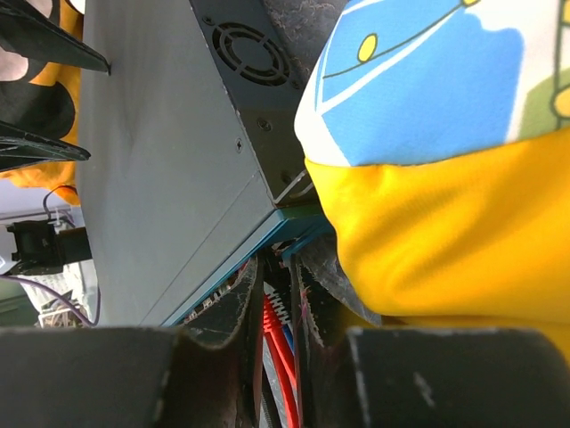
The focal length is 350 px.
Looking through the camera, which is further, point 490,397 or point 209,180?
point 209,180

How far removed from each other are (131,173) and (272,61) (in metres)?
0.157

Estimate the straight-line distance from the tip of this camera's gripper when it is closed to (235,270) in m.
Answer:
0.022

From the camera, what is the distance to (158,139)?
203 mm

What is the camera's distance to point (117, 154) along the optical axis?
0.966 ft

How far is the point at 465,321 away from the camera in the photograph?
0.242 ft

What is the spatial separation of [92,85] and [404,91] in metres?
0.356

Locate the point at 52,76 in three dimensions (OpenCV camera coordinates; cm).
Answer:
(-32.6, -19.5, 48.6)

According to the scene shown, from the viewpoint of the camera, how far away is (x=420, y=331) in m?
0.034

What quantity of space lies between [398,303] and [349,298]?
0.093 metres

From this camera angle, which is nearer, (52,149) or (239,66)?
(239,66)

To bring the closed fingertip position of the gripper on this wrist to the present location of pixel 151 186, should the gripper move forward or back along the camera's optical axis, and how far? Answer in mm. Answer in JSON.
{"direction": "forward", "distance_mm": 78}

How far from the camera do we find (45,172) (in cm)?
63.3

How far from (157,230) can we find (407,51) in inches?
7.79

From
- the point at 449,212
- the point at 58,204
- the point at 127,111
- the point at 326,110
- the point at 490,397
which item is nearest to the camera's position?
the point at 490,397

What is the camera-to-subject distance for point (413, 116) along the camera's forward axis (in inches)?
2.57

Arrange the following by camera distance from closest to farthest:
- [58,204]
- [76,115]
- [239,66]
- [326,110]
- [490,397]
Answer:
1. [490,397]
2. [326,110]
3. [239,66]
4. [76,115]
5. [58,204]

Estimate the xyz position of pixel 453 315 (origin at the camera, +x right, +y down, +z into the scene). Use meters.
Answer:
(0.037, 0.022, 0.074)

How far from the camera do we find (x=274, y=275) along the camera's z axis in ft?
0.485

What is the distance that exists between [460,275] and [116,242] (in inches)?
13.64

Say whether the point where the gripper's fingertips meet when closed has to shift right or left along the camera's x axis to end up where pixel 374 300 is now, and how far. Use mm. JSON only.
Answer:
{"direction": "right", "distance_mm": 25}

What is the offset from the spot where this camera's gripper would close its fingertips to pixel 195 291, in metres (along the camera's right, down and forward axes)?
(-0.045, 0.020, 0.039)

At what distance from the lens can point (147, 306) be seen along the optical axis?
277 mm

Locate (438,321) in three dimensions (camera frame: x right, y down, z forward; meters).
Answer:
(0.035, 0.024, 0.078)

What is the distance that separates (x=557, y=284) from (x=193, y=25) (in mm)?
154

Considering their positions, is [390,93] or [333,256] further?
[333,256]

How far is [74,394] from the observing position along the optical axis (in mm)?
30
